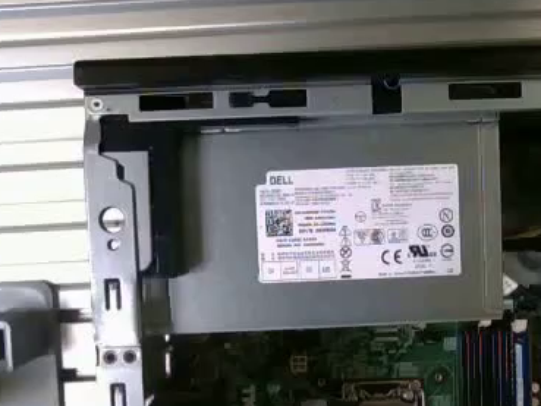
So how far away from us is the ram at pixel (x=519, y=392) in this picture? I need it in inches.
13.3in
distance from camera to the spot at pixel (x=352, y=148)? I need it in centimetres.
22.5cm
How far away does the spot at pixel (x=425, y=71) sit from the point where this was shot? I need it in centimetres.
21.5cm
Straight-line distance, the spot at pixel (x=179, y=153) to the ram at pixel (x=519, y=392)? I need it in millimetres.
256mm
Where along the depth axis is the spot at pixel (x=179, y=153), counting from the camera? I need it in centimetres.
22.5cm
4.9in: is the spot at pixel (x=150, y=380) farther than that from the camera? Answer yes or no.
yes
